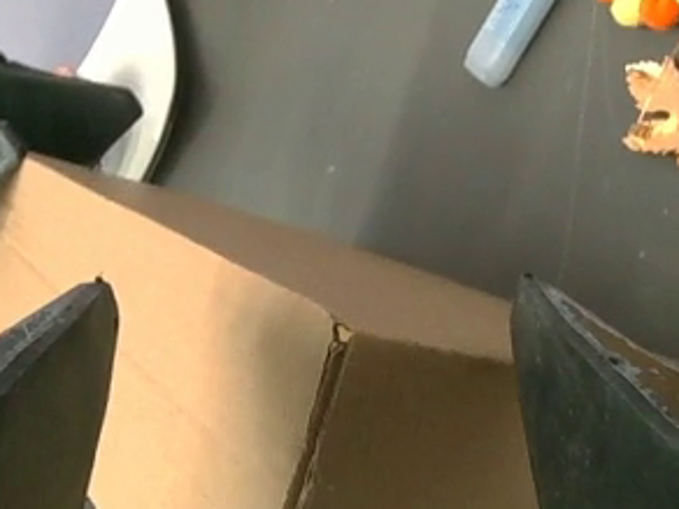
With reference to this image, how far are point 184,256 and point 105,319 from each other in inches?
1.70

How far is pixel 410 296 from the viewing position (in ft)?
0.72

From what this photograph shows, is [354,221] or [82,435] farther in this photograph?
[354,221]

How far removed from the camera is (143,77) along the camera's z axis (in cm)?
67.7

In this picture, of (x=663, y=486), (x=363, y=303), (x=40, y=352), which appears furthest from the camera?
(x=363, y=303)

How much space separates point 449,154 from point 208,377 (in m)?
0.26

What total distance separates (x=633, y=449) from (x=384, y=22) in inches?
15.58

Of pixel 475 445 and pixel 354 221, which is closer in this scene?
pixel 475 445

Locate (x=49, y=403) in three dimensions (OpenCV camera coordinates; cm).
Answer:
(-3.5, 1.8, 11.2)

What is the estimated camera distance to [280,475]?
0.14m

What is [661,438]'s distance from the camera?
0.09 meters

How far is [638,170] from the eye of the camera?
31.9 centimetres

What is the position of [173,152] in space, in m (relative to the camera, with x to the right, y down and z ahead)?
(-0.117, -0.073, 0.641)

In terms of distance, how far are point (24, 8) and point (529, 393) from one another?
773mm

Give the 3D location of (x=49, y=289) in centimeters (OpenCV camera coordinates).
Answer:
(-7.8, 0.9, 24.5)

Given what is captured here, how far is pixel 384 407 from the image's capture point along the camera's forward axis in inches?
5.52

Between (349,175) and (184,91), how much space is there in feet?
0.76

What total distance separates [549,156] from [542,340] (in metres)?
0.24

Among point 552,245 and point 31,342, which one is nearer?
point 31,342

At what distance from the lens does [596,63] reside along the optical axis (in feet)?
1.13

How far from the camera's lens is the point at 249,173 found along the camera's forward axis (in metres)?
0.55

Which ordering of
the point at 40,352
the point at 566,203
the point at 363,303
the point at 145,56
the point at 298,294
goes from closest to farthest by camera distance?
the point at 40,352
the point at 298,294
the point at 363,303
the point at 566,203
the point at 145,56

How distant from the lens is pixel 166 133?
2.012 ft
